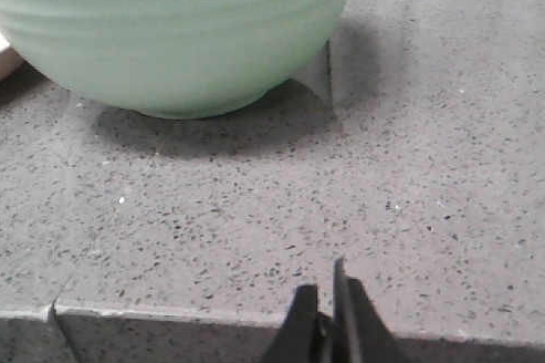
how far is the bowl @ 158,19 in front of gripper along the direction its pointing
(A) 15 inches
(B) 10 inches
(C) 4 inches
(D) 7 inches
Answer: C
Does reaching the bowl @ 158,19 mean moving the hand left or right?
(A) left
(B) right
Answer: A
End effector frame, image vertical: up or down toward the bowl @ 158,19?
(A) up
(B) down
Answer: A
